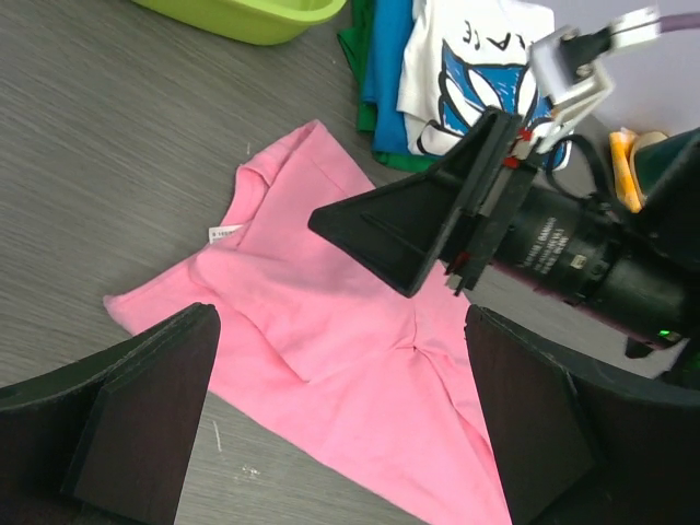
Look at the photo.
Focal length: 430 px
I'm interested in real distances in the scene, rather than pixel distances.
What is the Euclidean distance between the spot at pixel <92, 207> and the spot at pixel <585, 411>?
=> approximately 13.4 in
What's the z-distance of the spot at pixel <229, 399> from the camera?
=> approximately 13.3 in
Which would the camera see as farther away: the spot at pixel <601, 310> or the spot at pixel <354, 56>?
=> the spot at pixel <354, 56>
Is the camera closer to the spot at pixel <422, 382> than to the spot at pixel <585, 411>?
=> no
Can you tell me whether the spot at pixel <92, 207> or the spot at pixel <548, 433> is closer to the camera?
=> the spot at pixel <548, 433>
